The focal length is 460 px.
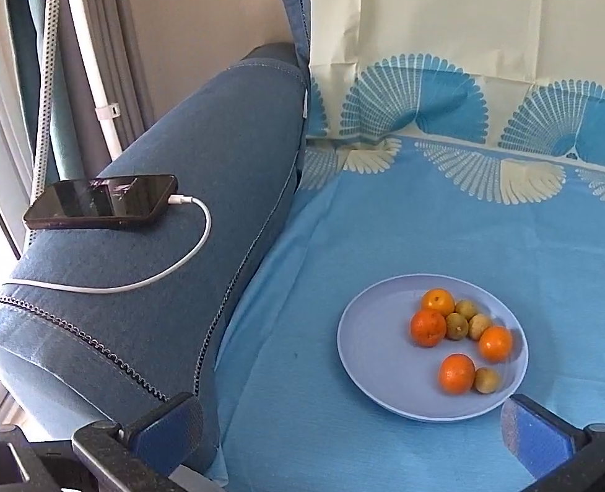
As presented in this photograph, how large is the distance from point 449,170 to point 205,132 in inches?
15.25

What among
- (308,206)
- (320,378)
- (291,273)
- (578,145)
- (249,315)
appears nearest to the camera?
(320,378)

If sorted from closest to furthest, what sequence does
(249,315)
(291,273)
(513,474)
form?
(513,474)
(249,315)
(291,273)

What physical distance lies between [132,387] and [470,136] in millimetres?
675

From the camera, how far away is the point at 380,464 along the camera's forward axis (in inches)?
14.33

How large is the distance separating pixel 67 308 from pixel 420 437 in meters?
0.321

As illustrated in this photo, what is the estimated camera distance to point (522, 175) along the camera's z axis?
2.296 feet

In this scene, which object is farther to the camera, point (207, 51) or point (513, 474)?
point (207, 51)

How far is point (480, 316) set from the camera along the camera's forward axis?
0.459m

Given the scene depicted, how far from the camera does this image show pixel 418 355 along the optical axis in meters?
0.449

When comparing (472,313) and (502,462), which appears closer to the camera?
(502,462)

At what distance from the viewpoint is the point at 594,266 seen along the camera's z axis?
532 mm

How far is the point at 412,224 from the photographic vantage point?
627 mm

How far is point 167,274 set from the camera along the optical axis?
363mm

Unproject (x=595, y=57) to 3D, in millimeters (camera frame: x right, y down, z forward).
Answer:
(489, -341, 630)

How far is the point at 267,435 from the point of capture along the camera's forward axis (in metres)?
0.398

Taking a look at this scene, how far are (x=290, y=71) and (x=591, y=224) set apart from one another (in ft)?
1.858

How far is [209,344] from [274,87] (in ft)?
1.473

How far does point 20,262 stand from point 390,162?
0.571 metres

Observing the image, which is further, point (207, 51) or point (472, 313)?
point (207, 51)

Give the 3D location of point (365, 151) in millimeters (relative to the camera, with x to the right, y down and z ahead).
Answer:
(104, -162, 774)

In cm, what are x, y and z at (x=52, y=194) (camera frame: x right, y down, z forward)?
(-27.0, -6.0, 44.3)

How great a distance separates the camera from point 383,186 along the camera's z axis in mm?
698
